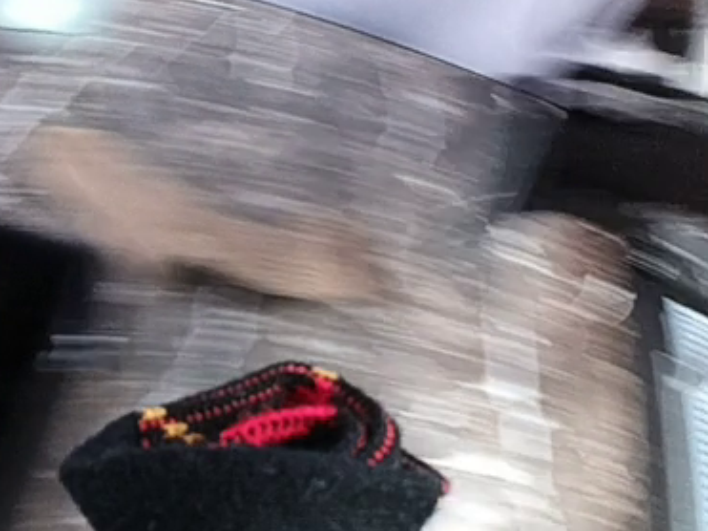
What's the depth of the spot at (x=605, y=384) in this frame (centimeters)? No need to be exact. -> approximately 51cm
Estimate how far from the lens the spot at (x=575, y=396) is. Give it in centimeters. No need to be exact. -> approximately 49cm
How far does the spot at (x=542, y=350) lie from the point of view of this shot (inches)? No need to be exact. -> approximately 20in
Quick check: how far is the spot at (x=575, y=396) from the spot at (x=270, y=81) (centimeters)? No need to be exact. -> approximately 41cm
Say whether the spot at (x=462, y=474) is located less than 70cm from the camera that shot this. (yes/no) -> yes
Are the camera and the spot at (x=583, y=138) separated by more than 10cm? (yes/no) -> yes
